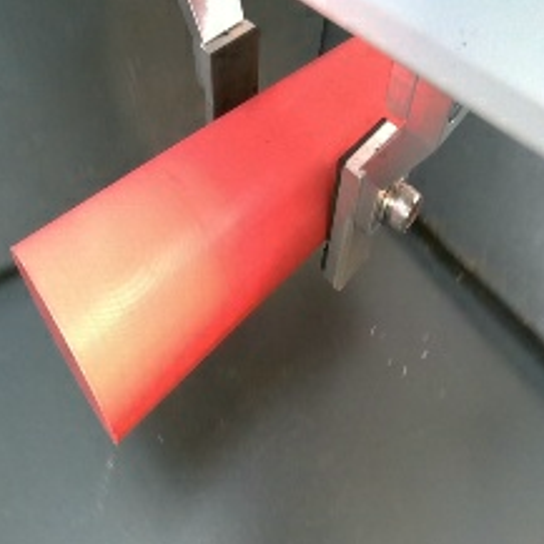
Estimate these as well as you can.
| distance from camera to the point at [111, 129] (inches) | 8 |
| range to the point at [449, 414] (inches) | 7 |
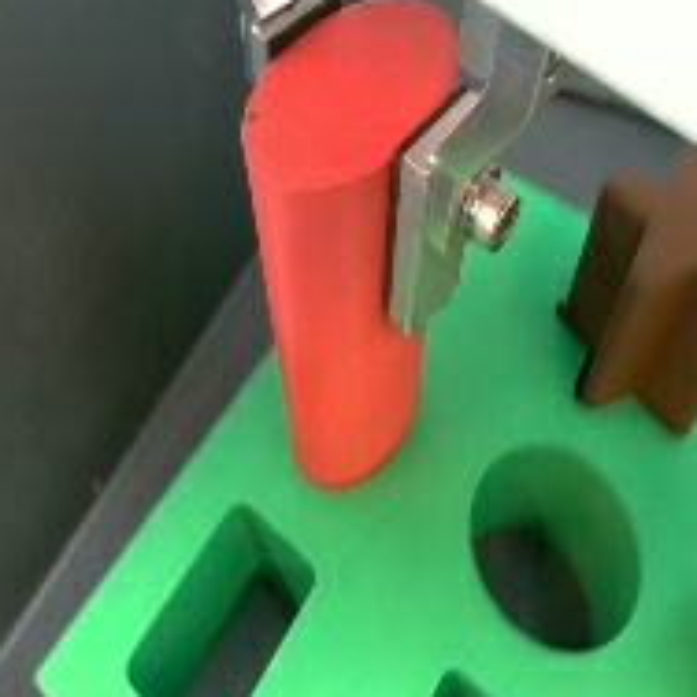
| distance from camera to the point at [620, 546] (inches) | 8 |
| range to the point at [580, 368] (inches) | 8 |
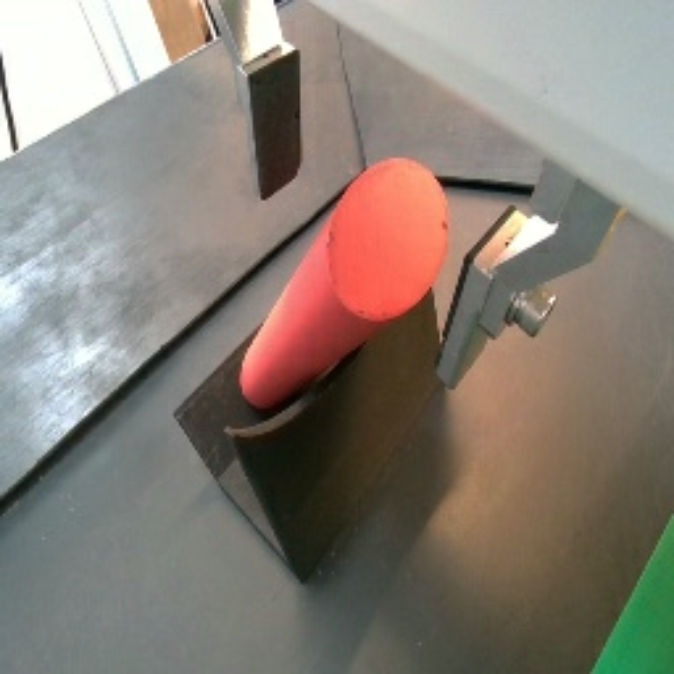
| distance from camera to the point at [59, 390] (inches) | 13 |
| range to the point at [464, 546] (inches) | 7 |
